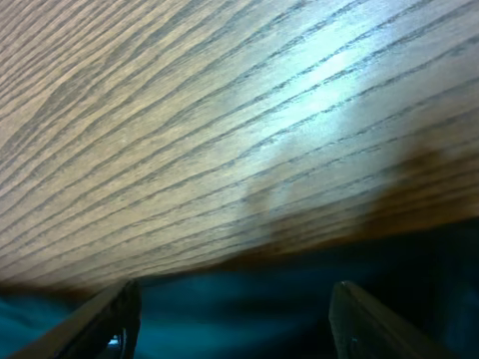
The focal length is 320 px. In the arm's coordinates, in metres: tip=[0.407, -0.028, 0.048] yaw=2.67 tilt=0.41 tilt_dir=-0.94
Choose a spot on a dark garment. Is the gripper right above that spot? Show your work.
Dark garment: at (455, 277)
Going straight down, the gripper lands at: (279, 227)
Offset right in the picture ≈ 0.068 m
Offset up in the picture ≈ -0.009 m
Picture right, in the arm's axes = (cos(yaw), sin(yaw)) = (cos(2.67), sin(2.67)) = (-0.891, 0.454)
Picture up, in the arm's axes = (-sin(yaw), cos(yaw)) = (-0.454, -0.891)
Move = offset right · picture right + offset up · picture up = 0.068 · (-0.891, 0.454) + (-0.009) · (-0.454, -0.891) = (-0.057, 0.039) m
New position = tip + move = (0.407, -0.028) + (-0.057, 0.039) = (0.350, 0.011) m
Length of the move = √((-0.057)² + 0.039²) = 0.069 m
Lined up (within 0.02 m)? 0.069 ≥ 0.02, so no
